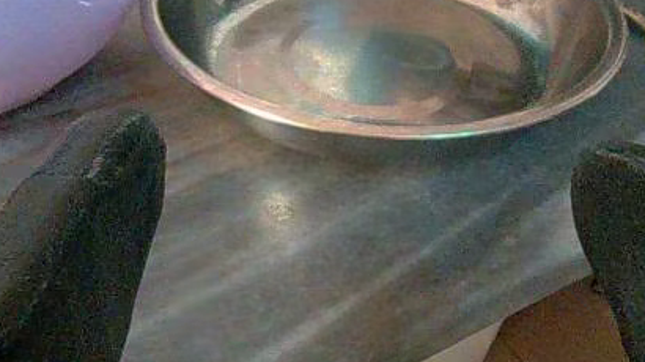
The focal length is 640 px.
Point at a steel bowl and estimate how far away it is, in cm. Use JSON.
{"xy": [367, 32], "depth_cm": 23.8}
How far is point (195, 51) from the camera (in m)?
0.22
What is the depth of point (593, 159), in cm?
9.8
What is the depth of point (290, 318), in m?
0.15
